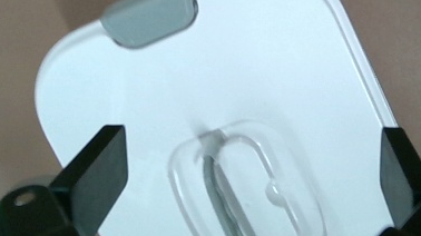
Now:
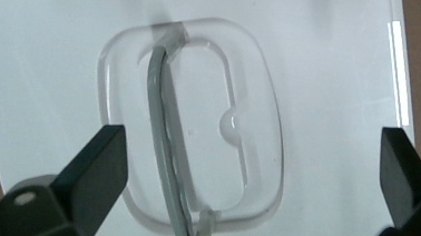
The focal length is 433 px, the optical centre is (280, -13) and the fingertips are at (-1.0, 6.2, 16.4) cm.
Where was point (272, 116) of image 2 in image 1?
[302, 177]
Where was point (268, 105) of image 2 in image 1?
[297, 170]
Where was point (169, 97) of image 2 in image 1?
[223, 185]
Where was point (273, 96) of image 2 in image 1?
[299, 163]
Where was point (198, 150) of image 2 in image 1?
[256, 217]
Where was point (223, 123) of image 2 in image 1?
[268, 192]
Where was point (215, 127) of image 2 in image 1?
[263, 196]
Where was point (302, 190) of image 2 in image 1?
[341, 227]
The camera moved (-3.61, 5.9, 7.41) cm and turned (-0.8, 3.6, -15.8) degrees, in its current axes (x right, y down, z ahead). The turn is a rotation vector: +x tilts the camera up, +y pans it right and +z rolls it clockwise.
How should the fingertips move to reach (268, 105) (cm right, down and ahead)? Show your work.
Same point in image 1: (297, 170)
Lens distortion: small
Without the rotation = (297, 170) rotated by (0.8, -3.6, 15.8) degrees = (221, 158)
Parallax in y = 158 − 105 = 53 px
Pixels from centre = 158 − (-13) = 171 px
Depth = (focal length × move down − pixels from centre × move ahead) ÷ parallax = (433 × 5.9 − 171 × 7.41) ÷ 53 = (2554.7 − 1267.11) ÷ 53 = 1287.59 ÷ 53 = 24.3 cm
Right of the camera = (x − centre x) × depth ÷ focal length = (268 − 280) × 24.3 ÷ 433 = -0.7 cm
Down from the camera = (y − centre y) × depth ÷ focal length = (105 − (-13)) × 24.3 ÷ 433 = 6.6 cm
Offset = (right, down, depth) − fingertips = (-0.7, 6.6, 24.3) − (-1.0, 6.2, 16.4) = (0.3, 0.4, 7.9) cm
Between the fingers? no
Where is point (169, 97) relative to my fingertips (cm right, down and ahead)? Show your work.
Same point in image 1: (223, 185)
Lens distortion: small
Without the rotation = (223, 185) rotated by (0.8, -3.6, 15.8) degrees = (144, 154)
Parallax in y = 154 − 97 = 57 px
Pixels from centre = 154 − (-13) = 167 px
Depth = (focal length × move down − pixels from centre × move ahead) ÷ parallax = (433 × 5.9 − 167 × 7.41) ÷ 57 = (2554.7 − 1237.47) ÷ 57 = 1317.23 ÷ 57 = 23.1 cm
Right of the camera = (x − centre x) × depth ÷ focal length = (169 − 280) × 23.1 ÷ 433 = -5.9 cm
Down from the camera = (y − centre y) × depth ÷ focal length = (97 − (-13)) × 23.1 ÷ 433 = 5.9 cm
Offset = (right, down, depth) − fingertips = (-5.9, 5.9, 23.1) − (-1.0, 6.2, 16.4) = (-4.9, -0.3, 6.7) cm
Between the fingers? no
